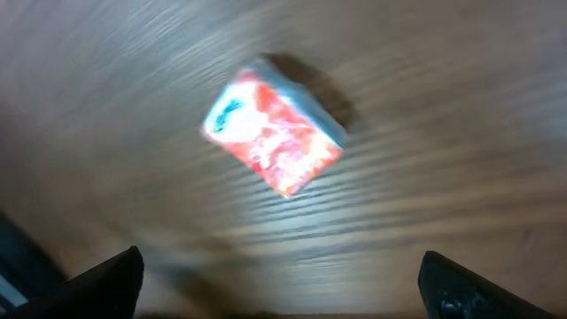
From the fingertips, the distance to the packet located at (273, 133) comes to 7.3 centimeters.
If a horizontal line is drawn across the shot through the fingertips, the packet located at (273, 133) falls above it.
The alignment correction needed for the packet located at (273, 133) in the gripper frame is 0.4 centimeters left and 2.1 centimeters up.
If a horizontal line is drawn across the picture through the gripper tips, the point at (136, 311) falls below it.
